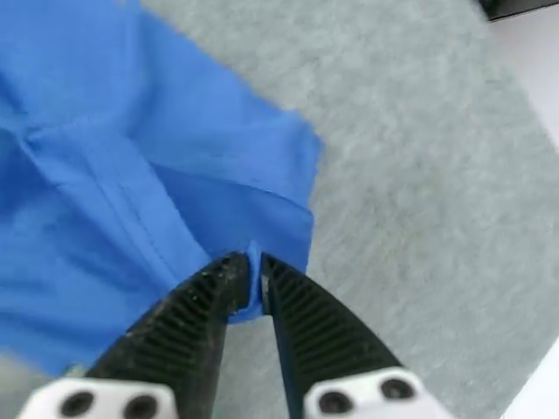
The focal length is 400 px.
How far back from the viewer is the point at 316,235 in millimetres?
319

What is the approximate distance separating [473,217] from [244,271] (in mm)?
317

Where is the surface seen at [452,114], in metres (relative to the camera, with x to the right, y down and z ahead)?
(0.155, -0.077, 0.347)

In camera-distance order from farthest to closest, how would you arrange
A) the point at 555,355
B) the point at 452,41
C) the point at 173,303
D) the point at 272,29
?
1. the point at 555,355
2. the point at 452,41
3. the point at 272,29
4. the point at 173,303

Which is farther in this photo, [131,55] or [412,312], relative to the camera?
[412,312]

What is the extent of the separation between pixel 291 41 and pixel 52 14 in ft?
0.495

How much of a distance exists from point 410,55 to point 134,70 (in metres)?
0.216

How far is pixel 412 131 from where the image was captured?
336 mm

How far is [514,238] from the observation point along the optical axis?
0.391 m

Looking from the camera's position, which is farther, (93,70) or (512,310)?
(512,310)

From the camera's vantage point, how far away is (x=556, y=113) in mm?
565

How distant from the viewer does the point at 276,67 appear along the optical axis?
286 mm

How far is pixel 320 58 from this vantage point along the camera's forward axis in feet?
0.973

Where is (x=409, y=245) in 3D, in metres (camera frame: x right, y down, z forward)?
(0.120, 0.037, 0.352)

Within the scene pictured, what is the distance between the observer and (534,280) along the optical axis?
1.330 feet

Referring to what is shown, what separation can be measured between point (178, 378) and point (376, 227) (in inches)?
10.93

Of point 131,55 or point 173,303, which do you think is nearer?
point 173,303

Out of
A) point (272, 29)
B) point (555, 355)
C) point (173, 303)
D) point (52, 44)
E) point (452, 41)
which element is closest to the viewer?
point (173, 303)

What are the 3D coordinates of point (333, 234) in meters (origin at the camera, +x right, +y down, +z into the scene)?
(0.048, 0.025, 0.324)

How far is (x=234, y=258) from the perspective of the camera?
0.423 ft

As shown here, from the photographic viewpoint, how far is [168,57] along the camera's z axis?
0.244 m

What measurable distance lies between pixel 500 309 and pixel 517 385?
3.82 inches

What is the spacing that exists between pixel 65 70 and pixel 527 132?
15.49 inches
